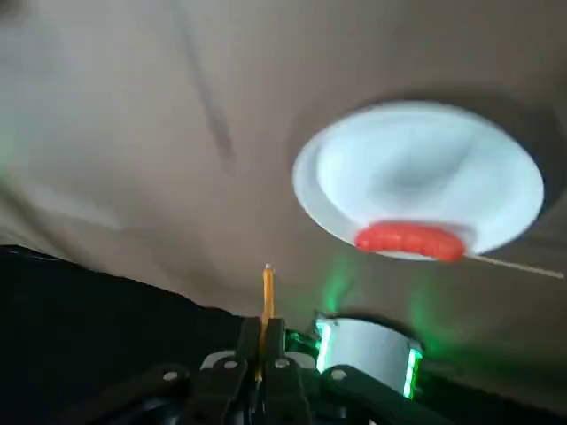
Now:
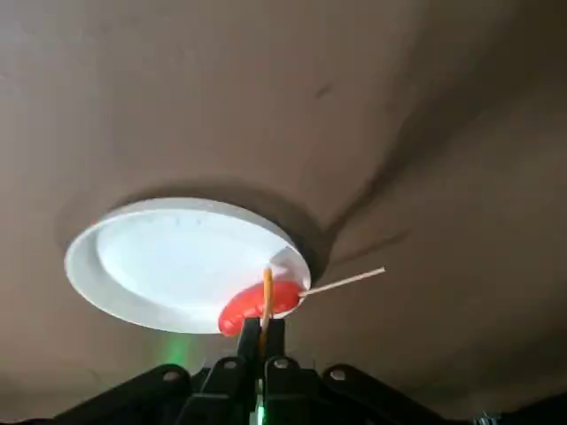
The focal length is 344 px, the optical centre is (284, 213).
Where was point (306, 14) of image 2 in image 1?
out of view
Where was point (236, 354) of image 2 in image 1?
on the gripper
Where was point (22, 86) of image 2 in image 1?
out of view
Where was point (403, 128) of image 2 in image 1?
out of view
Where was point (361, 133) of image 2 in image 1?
out of view
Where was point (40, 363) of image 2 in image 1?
[238, 260]
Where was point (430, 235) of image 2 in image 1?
out of view
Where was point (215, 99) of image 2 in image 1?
out of view
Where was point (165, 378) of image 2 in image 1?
on the gripper
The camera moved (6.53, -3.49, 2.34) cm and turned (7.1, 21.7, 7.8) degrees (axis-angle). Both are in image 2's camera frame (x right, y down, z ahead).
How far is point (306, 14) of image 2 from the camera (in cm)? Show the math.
In image 1: out of view, so can't triangulate
Estimated depth ≈ 14.8 cm
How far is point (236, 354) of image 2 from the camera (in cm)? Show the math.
In image 1: it moves with the camera, so can't triangulate
Estimated depth ≈ 11.6 cm
